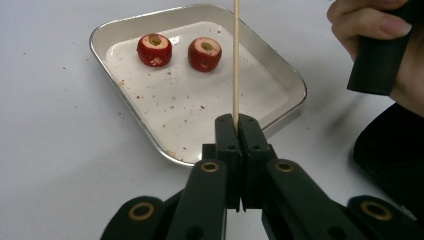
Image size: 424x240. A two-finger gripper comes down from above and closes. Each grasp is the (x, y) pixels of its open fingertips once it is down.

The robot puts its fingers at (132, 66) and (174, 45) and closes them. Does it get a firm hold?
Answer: Yes

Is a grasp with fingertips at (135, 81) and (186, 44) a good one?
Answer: No

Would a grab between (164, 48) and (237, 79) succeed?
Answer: No

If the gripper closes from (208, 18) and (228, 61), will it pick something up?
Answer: No

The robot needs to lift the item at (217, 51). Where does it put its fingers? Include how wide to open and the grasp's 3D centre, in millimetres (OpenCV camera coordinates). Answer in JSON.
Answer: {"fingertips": [[190, 40], [219, 82]], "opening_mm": 56, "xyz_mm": [-8, -56, 201]}

